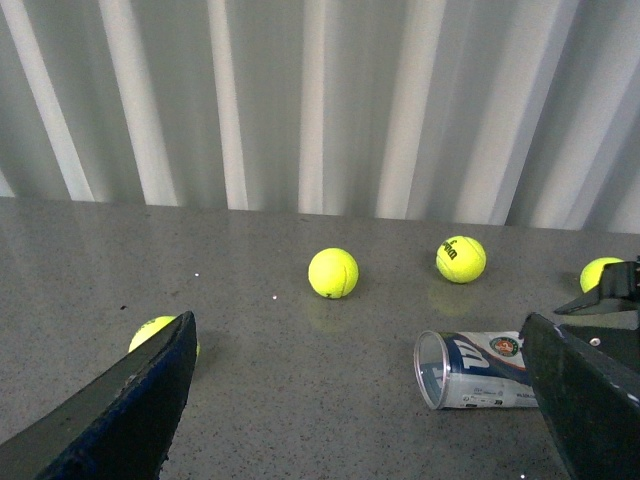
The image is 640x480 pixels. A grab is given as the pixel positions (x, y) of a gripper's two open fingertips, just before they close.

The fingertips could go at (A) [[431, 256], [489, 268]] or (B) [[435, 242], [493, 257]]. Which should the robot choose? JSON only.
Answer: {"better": "A", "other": "slips"}

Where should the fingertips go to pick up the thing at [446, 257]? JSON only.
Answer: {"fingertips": [[429, 254], [491, 270]]}

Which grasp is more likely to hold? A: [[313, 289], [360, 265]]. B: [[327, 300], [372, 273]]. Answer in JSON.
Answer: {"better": "A", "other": "slips"}

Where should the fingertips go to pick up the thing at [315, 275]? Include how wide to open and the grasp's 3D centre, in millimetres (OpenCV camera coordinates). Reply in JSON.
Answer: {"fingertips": [[306, 283], [364, 269]], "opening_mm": 87, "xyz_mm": [23, 41, 539]}

